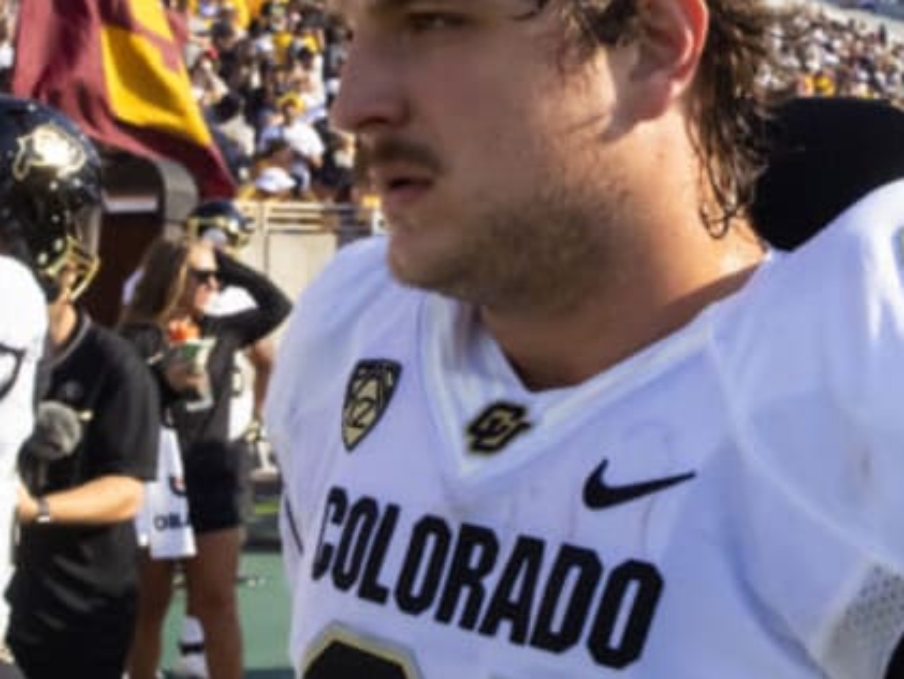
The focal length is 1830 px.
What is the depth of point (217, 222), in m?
7.24
